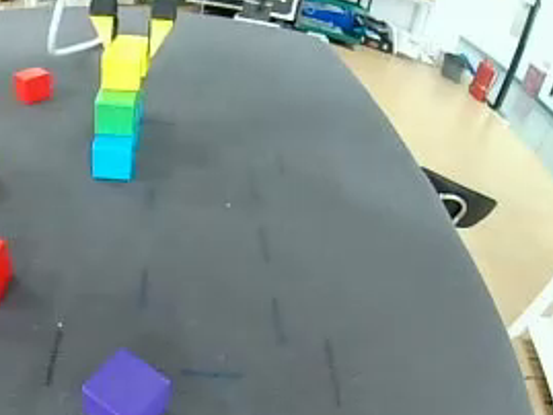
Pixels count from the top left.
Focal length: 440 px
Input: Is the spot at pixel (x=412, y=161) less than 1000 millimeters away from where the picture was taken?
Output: yes
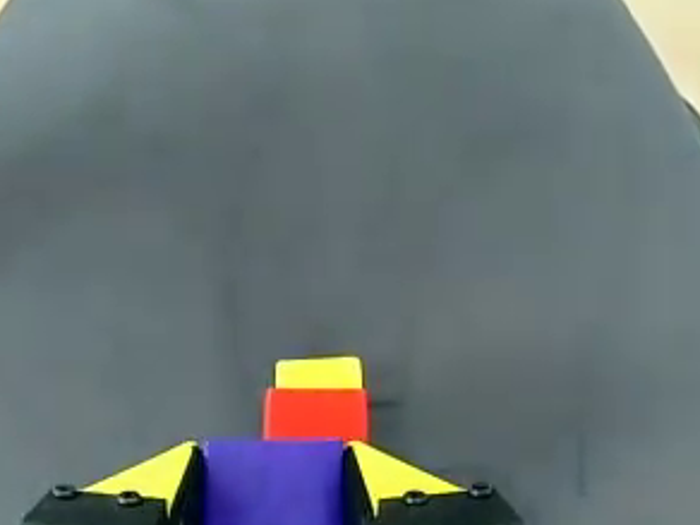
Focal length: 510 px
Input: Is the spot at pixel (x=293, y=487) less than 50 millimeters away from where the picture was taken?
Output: no
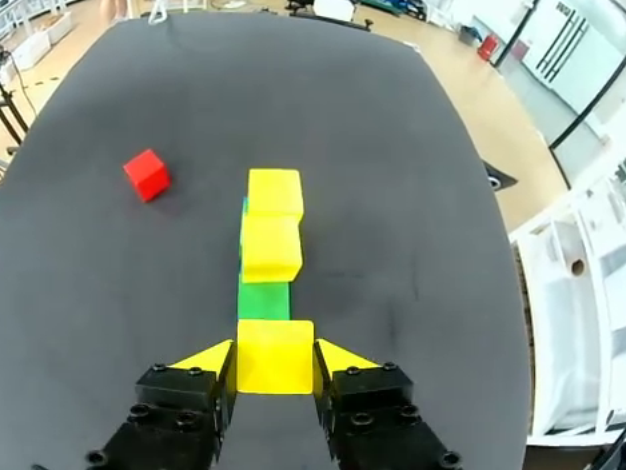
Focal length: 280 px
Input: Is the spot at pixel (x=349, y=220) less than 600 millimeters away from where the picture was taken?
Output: yes
